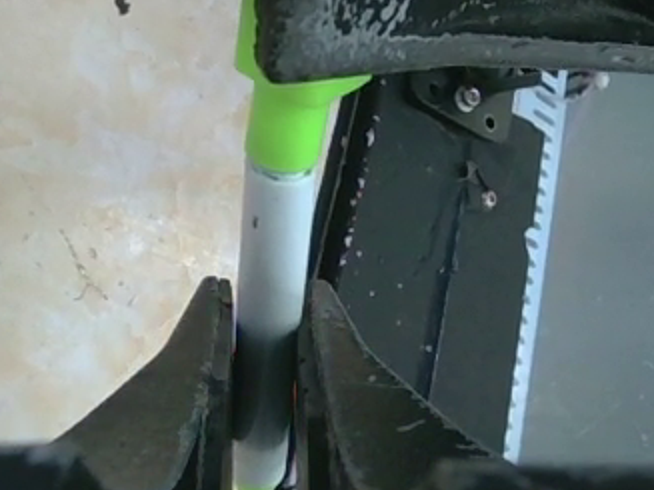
how far away is pixel (69, 255) from the camera in this shot
Reply in plain English.
Estimated at 324 mm.
The green-tipped pen at pixel (273, 289): how much farther than pixel (411, 49)? Reply in plain English.
36 mm more distance.
From where the camera is, is the cap at pixel (287, 125) the more distant one compared to pixel (339, 277)? Yes or no?
No
How far off is pixel (69, 201) from whoever took this picture? Reply in plain English.
Roughly 326 mm.
Range to pixel (461, 55)? Reply in plain English.
I'd say 92 mm.
Can you measure the cap at pixel (287, 125) to the green-tipped pen at pixel (273, 289)? Reply in plain English.
I get 28 mm.
Distance of pixel (233, 469) from the lens? Reply in plain English.
126 mm, roughly.
